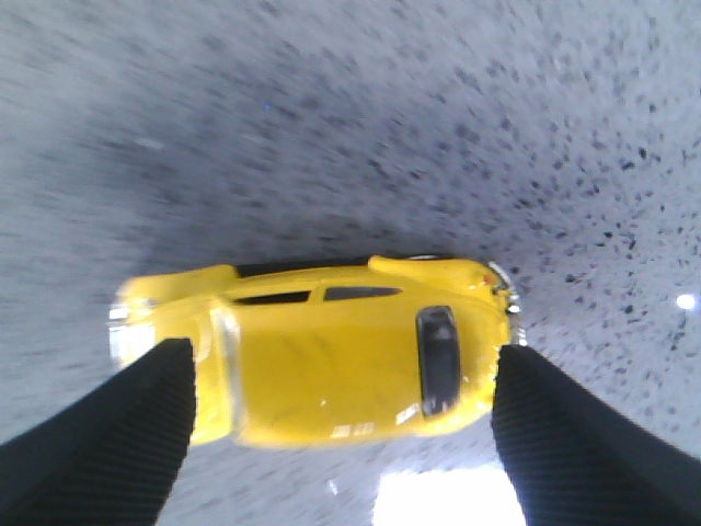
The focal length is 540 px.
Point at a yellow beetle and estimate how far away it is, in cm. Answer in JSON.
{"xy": [374, 350], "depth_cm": 12.7}
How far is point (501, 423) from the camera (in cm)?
11.4
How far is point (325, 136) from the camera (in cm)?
16.0
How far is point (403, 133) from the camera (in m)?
0.157
